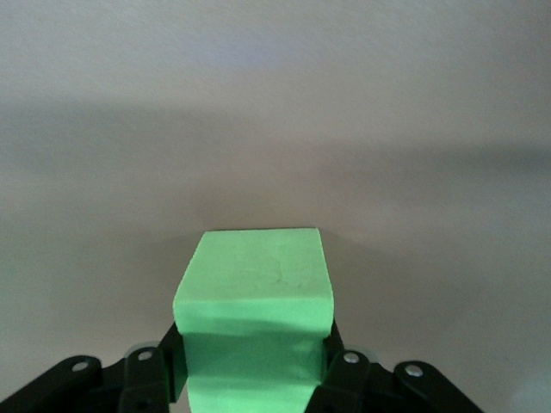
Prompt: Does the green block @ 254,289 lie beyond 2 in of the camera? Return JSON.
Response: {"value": true}

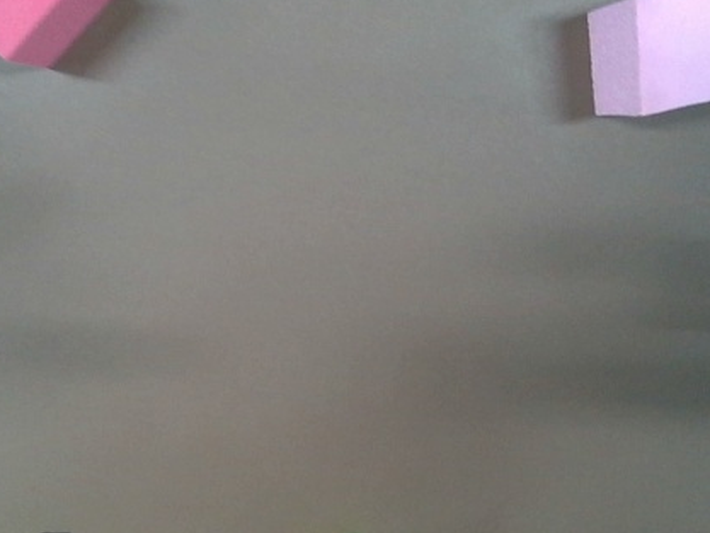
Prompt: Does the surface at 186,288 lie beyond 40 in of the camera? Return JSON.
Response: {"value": false}

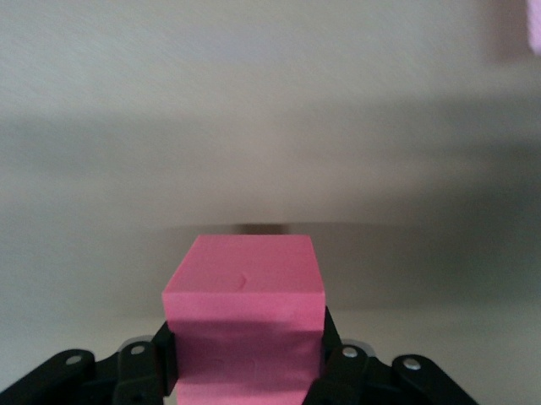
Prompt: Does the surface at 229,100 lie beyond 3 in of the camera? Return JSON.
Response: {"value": true}

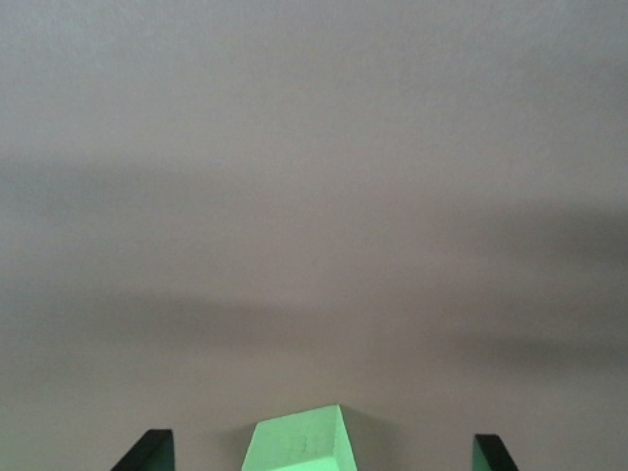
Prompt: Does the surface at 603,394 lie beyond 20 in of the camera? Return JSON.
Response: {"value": false}

